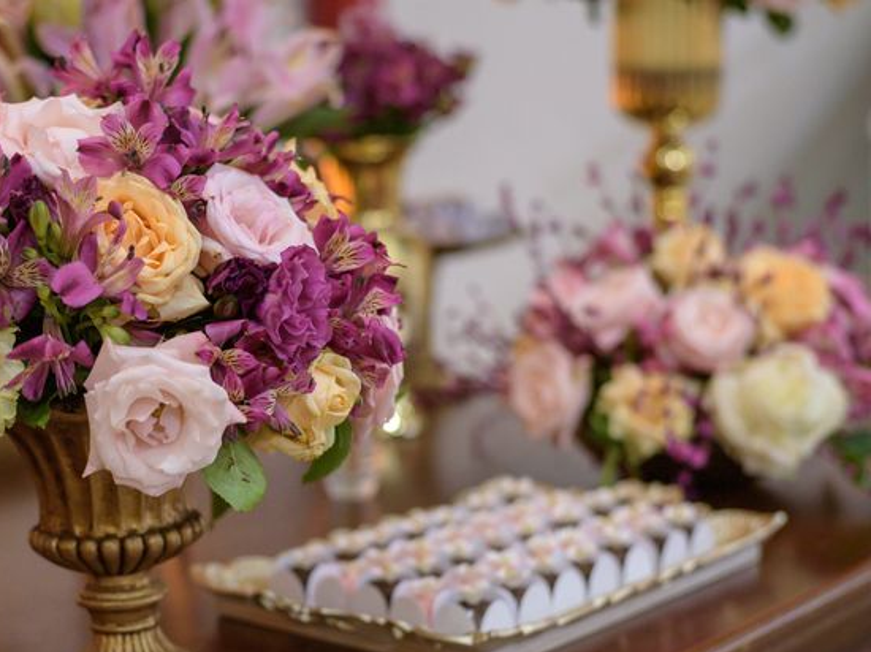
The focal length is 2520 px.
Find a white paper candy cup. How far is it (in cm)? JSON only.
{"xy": [472, 613], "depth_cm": 146.6}
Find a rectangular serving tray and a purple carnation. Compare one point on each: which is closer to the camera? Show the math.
Rectangular serving tray: at (488, 648), depth ≈ 147.0 cm
Purple carnation: at (298, 307), depth ≈ 127.8 cm
Compare the depths: 127.8 < 147.0
Closer to the camera: purple carnation
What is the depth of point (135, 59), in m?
1.326
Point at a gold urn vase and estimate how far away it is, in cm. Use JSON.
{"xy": [114, 586], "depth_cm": 139.1}
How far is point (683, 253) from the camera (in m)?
1.992
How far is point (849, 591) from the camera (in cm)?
167.0
